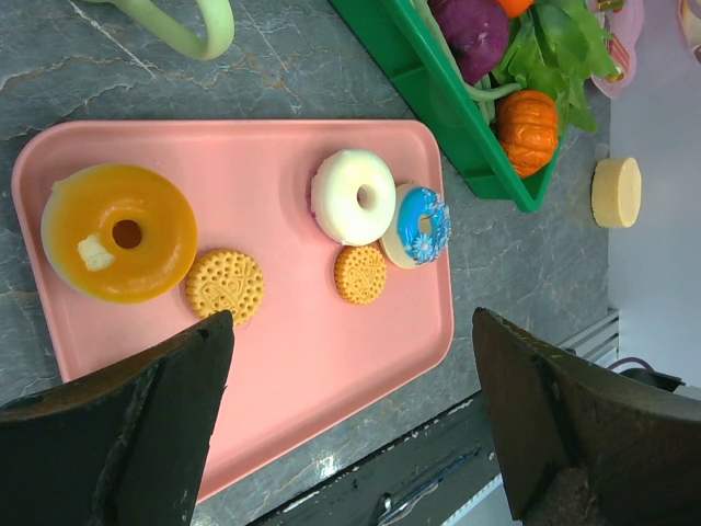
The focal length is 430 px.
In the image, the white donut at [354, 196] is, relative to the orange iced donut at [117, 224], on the right.
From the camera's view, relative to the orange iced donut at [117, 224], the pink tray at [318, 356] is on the right.
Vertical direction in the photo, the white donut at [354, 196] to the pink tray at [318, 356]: down.
